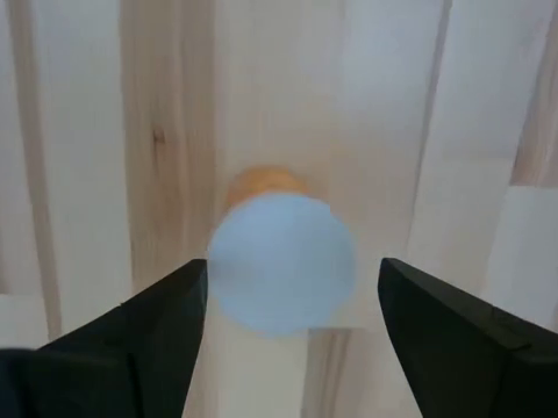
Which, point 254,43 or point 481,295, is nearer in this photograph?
point 254,43

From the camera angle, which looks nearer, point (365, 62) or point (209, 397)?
point (365, 62)

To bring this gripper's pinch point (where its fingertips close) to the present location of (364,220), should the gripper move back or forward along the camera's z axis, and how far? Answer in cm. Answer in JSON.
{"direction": "forward", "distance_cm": 7.5}

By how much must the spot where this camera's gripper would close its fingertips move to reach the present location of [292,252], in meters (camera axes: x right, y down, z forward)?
(-0.001, -0.006, 0.003)

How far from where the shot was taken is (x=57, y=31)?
146mm

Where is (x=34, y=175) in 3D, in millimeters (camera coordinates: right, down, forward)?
(-109, -15, 162)

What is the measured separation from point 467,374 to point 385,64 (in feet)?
0.433

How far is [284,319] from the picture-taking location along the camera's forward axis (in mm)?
118

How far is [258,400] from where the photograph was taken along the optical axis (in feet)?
0.692

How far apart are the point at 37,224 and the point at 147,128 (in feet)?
0.227

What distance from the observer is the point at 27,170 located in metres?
0.161

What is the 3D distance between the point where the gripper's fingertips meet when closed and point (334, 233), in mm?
17

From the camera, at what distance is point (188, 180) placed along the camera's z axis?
0.558 ft

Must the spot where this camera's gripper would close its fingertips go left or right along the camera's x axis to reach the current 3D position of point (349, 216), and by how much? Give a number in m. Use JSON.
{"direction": "right", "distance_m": 0.029}

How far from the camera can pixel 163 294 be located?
0.261 feet

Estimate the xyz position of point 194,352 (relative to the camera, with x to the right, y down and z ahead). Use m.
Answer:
(-0.021, 0.036, 0.092)

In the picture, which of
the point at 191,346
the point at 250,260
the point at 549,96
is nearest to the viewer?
the point at 191,346

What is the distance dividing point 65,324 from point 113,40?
13.9 centimetres

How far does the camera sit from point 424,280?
0.090 meters

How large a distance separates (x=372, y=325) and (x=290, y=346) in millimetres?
45

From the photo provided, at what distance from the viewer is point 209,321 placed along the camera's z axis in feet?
0.632

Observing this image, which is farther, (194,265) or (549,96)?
(549,96)

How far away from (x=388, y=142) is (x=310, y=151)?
3.6 cm

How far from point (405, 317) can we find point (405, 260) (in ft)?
0.349

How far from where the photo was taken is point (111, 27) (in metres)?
0.148

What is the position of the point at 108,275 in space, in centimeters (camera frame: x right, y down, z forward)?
(-8.3, 3.3, 18.0)

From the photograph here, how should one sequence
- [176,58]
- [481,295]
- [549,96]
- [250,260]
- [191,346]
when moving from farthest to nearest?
[481,295]
[549,96]
[176,58]
[250,260]
[191,346]
